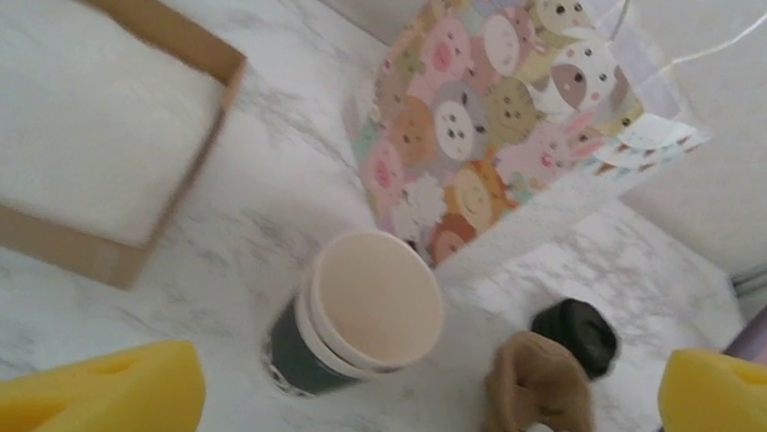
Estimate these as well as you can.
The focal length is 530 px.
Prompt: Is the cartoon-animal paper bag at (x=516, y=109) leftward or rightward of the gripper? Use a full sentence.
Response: To grasp the cartoon-animal paper bag at (x=516, y=109), the jaws have to slide right.

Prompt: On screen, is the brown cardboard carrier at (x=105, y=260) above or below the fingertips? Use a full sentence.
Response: The brown cardboard carrier at (x=105, y=260) appears above the fingertips in the 2D image.

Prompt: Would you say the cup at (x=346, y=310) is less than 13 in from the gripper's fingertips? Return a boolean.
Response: True

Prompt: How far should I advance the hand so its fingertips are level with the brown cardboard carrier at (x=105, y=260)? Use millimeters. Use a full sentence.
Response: Projected onto the approach axis, the distance from the fingertips to the brown cardboard carrier at (x=105, y=260) comes to 192 mm.

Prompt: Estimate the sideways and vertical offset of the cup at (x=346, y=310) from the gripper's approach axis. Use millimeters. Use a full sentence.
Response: The sideways and vertical offset from the gripper's axis to the cup at (x=346, y=310) is 52 mm to the left and 135 mm down.

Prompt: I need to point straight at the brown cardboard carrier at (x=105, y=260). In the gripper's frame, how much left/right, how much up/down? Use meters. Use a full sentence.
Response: The in-plane displacement from the gripper axis to the brown cardboard carrier at (x=105, y=260) amounts to 0.203 m to the left and 0.114 m down.

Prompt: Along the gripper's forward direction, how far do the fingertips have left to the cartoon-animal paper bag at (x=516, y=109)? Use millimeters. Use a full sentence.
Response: Looking down the gripper's axis, the fingertips are behind the cartoon-animal paper bag at (x=516, y=109) by 299 mm.

